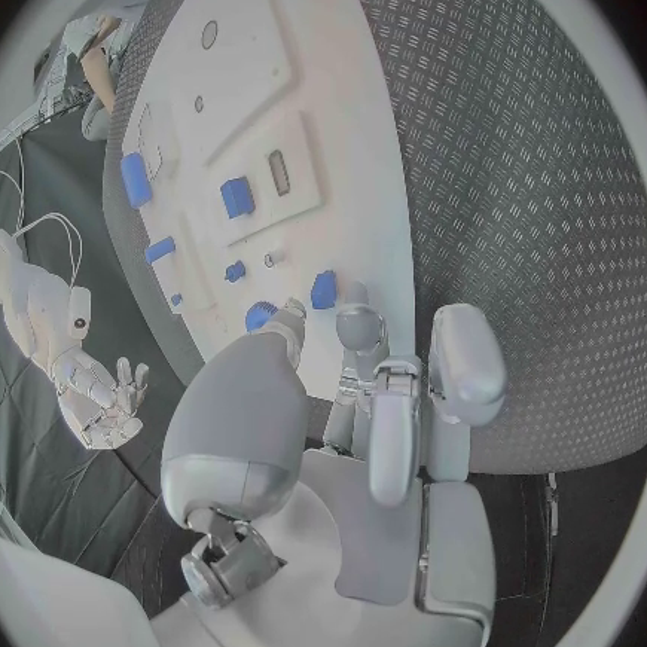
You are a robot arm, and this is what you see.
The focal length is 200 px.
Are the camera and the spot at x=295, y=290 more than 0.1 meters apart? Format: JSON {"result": true}
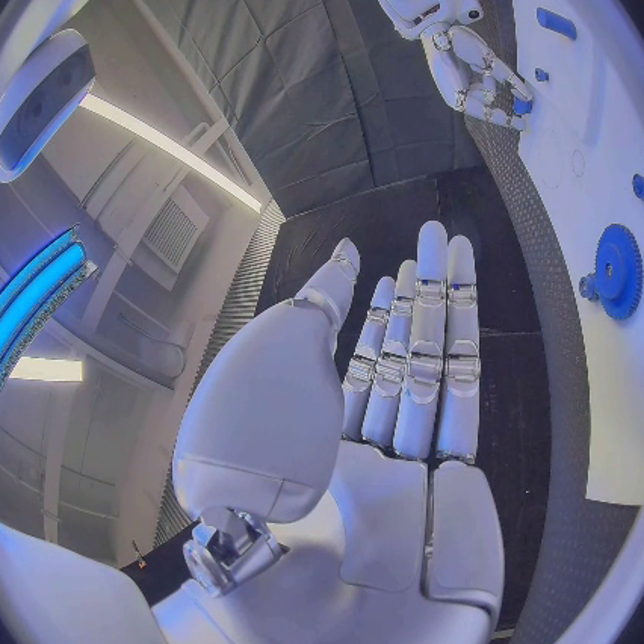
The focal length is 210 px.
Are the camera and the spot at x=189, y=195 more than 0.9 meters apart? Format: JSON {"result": true}
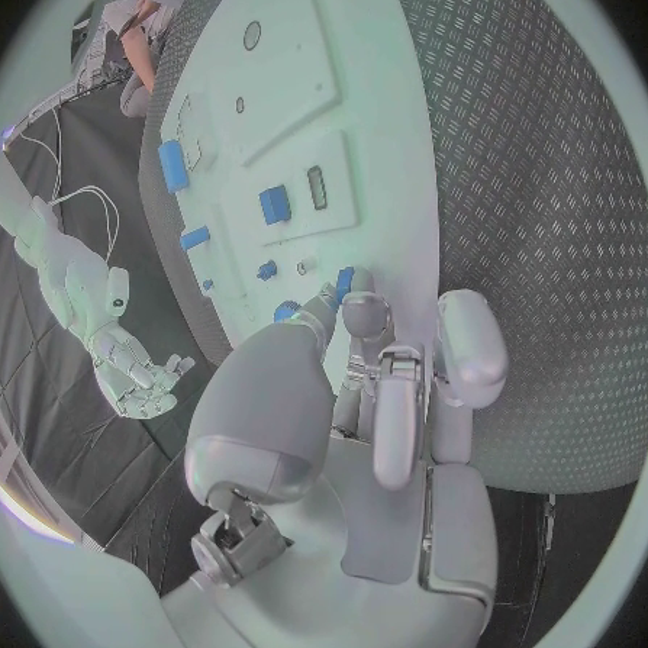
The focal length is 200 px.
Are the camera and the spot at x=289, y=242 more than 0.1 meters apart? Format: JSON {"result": true}
